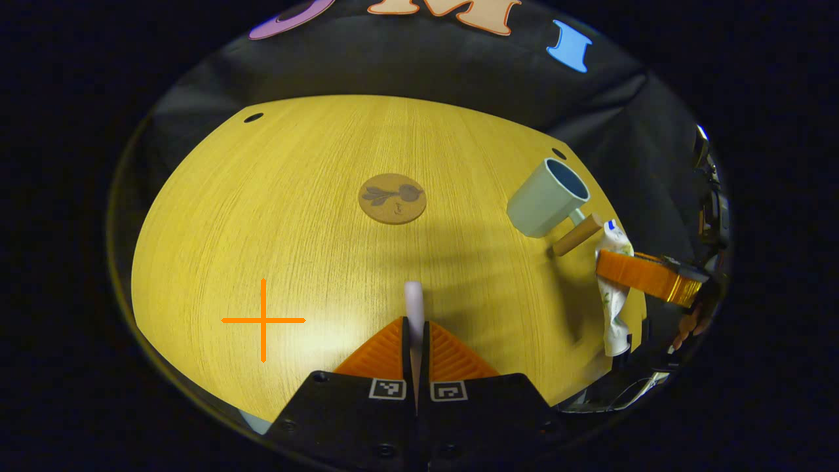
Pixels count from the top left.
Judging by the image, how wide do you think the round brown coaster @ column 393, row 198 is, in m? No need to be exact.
Approximately 0.08 metres
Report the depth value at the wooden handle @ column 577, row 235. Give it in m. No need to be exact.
Approximately 0.18 metres
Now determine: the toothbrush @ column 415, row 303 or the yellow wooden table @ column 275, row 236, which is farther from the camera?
The yellow wooden table
